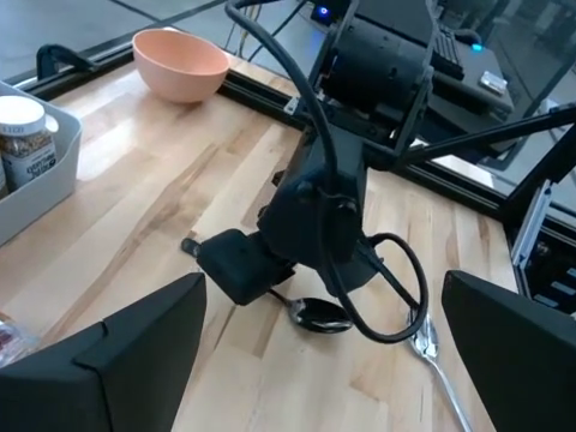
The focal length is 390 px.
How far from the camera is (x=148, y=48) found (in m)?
0.618

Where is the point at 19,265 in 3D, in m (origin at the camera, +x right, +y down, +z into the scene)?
(-0.247, 0.046, 0.356)

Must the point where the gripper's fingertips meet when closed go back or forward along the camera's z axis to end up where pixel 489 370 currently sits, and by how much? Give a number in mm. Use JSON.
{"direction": "back", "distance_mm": 23}

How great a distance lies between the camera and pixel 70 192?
16.91 inches

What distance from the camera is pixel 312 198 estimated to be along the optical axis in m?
0.229

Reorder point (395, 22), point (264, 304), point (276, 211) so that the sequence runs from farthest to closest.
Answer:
point (264, 304) > point (395, 22) > point (276, 211)

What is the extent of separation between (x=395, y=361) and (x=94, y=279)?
316mm

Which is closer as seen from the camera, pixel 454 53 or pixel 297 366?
pixel 297 366

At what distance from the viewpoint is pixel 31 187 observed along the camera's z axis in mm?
362

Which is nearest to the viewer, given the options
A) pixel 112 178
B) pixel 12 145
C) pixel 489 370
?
pixel 489 370

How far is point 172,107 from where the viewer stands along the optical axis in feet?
2.046

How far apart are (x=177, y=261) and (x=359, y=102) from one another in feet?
0.846

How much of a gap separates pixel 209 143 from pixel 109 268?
26.5cm

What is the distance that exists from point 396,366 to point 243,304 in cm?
20.0

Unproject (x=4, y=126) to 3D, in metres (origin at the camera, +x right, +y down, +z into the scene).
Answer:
(-0.238, -0.075, 0.325)

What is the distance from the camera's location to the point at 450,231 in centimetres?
62.3

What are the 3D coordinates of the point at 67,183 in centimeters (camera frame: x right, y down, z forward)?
(-23.5, -3.5, 41.5)

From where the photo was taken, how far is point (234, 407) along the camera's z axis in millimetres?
326

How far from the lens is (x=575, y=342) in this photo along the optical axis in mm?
64

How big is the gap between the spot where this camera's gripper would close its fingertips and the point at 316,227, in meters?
0.127

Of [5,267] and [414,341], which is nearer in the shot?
[5,267]

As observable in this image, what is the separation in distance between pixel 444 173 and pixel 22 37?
264.7 cm

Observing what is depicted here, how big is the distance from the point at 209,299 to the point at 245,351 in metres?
0.065

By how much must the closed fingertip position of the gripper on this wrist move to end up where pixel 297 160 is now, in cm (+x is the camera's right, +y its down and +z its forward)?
(-0.5, -5.8, 15.7)

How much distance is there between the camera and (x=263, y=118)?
27.12 inches

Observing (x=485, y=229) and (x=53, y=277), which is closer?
(x=53, y=277)

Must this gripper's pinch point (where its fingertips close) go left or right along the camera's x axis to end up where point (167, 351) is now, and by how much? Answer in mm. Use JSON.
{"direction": "left", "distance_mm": 36}
